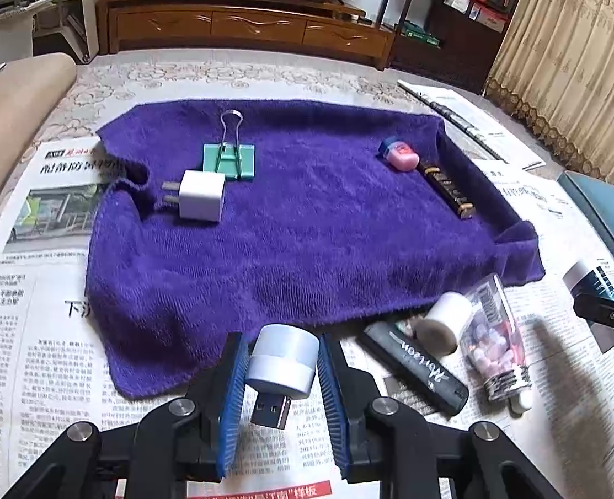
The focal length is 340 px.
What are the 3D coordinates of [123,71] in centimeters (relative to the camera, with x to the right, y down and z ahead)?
(-25.5, -25.7, 38.4)

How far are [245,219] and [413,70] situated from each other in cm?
246.8

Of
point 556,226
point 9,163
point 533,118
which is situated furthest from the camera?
point 533,118

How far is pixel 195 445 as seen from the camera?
0.07 metres

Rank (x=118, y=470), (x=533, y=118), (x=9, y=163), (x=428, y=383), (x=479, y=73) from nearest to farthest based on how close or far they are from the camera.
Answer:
(x=118, y=470), (x=428, y=383), (x=9, y=163), (x=533, y=118), (x=479, y=73)

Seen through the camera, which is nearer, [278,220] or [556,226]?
[278,220]

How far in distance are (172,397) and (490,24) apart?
294.0 cm

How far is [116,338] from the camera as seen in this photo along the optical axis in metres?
0.14

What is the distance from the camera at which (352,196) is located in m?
0.28

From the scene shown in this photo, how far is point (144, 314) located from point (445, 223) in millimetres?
251

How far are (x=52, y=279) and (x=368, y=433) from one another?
0.20 metres

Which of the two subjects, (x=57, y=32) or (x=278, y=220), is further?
(x=57, y=32)

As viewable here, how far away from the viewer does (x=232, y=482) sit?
0.413 ft

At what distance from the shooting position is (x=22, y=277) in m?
0.16

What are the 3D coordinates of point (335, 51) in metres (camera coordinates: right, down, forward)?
(0.200, -1.244, 1.869)

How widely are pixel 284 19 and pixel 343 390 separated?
208.1 centimetres

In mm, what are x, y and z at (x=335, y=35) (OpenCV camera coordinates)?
(199, -1317, 1786)

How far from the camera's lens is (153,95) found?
0.34m

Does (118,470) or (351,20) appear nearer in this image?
(118,470)

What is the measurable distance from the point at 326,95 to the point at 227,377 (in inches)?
16.86

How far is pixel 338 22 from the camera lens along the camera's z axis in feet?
5.65

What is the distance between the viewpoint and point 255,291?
0.16m

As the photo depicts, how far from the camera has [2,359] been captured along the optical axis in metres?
0.12
